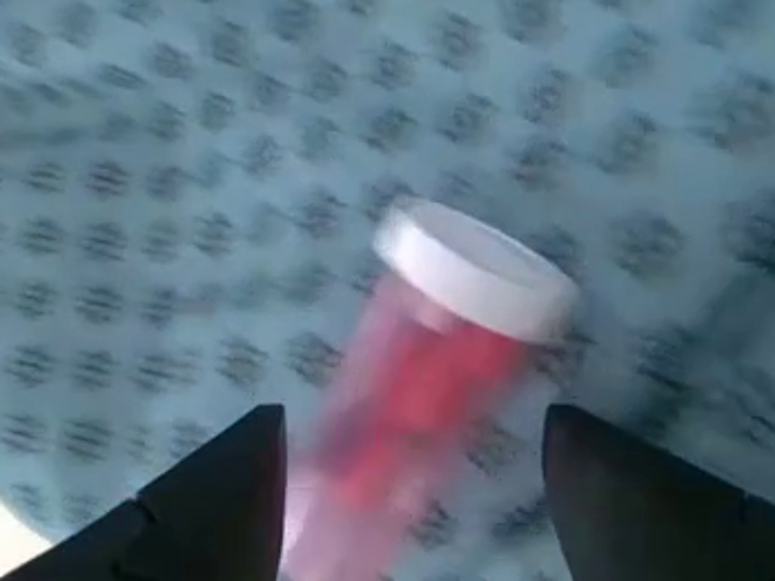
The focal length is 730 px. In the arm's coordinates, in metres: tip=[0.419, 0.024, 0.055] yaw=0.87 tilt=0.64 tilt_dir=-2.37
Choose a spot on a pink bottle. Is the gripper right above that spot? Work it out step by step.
Pink bottle: at (415, 421)
Spot straight below the gripper: (431, 436)
Offset right in the picture ≈ -0.003 m
Offset up in the picture ≈ 0.001 m
Picture right, in the arm's axes = (cos(yaw), sin(yaw)) = (cos(0.87), sin(0.87)) = (0.645, 0.764)
Picture up, in the arm's axes = (-sin(yaw), cos(yaw)) = (-0.764, 0.645)
Move = offset right × picture right + offset up × picture up = -0.003 × (0.645, 0.764) + 0.001 × (-0.764, 0.645) = (-0.003, -0.002) m
New position = tip + move = (0.419, 0.024) + (-0.003, -0.002) = (0.416, 0.022) m
Length of the move = √((-0.003)² + (-0.002)²) = 0.004 m
Lined up (within 0.02 m)? 0.004 < 0.02, so yes
